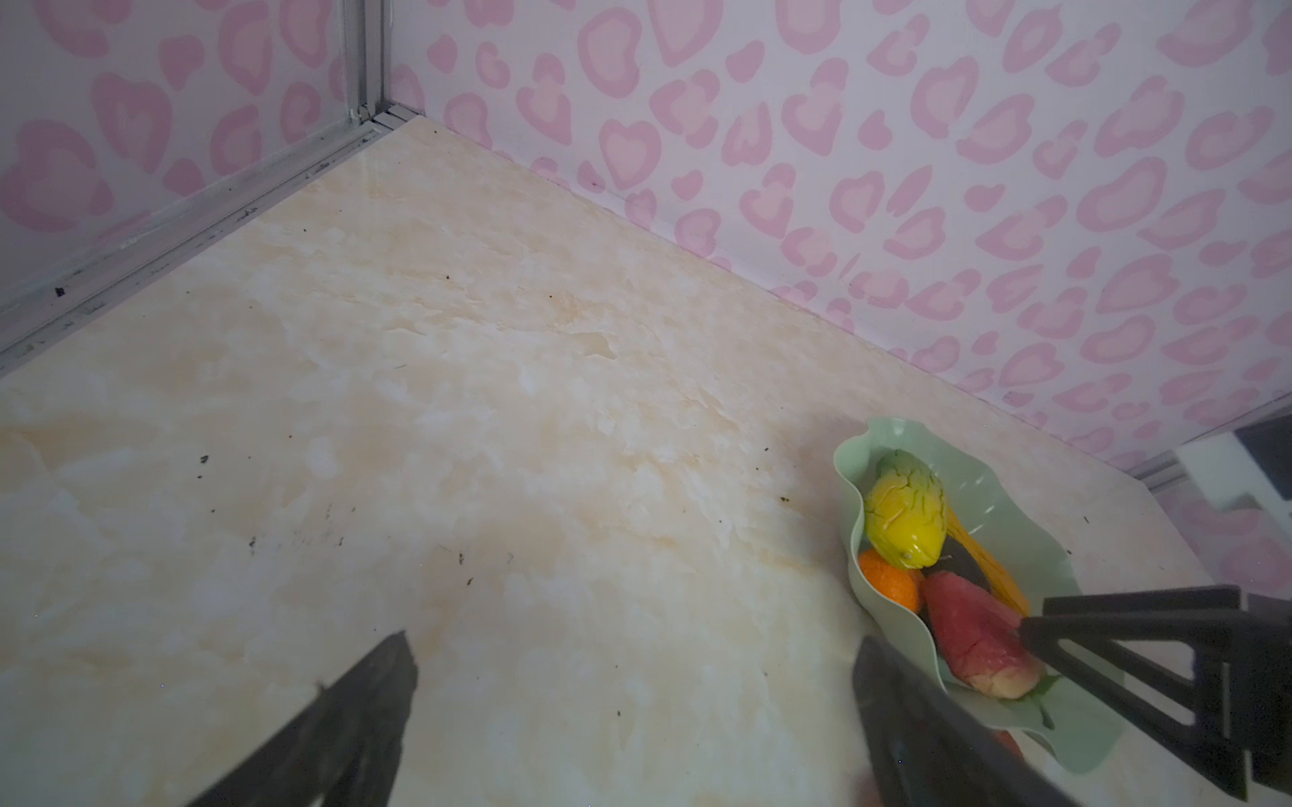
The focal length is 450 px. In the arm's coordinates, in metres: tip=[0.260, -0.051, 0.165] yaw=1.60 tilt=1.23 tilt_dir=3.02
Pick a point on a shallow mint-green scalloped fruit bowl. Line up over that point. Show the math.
Shallow mint-green scalloped fruit bowl: pixel (1025, 547)
Spot straight below the gripper: (489, 761)
Offset right in the picture ~ 0.398 m
Offset up in the picture ~ 0.137 m
Picture right, in the arm's axes = (cos(yaw), sin(yaw)) = (cos(1.60), sin(1.60)) = (-0.029, 1.000)
Picture up, in the arm's axes = (-sin(yaw), cos(yaw)) = (-1.000, -0.029)
Move = offset right * picture right + offset up * picture up = 0.398 * (-0.029, 1.000) + 0.137 * (-1.000, -0.029) = (-0.149, 0.394) m
New position = tip + move = (0.260, -0.051) + (-0.149, 0.394) = (0.111, 0.343) m
Length of the move = sqrt((-0.149)**2 + 0.394**2) = 0.421 m
Lined up before the move (within 0.02 m)? 0.421 >= 0.02, so no
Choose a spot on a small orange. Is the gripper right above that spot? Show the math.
Small orange: pixel (895, 581)
Spot straight below the gripper: (489, 761)
Offset right in the picture ~ 0.243 m
Offset up in the picture ~ 0.094 m
Picture right, in the arm's axes = (cos(yaw), sin(yaw)) = (cos(1.60), sin(1.60)) = (-0.029, 1.000)
Picture up, in the arm's axes = (-sin(yaw), cos(yaw)) = (-1.000, -0.029)
Move = offset right * picture right + offset up * picture up = 0.243 * (-0.029, 1.000) + 0.094 * (-1.000, -0.029) = (-0.101, 0.240) m
New position = tip + move = (0.260, -0.051) + (-0.101, 0.240) = (0.159, 0.189) m
Length of the move = sqrt((-0.101)**2 + 0.240**2) = 0.260 m
Lined up (within 0.02 m)? 0.260 >= 0.02, so no
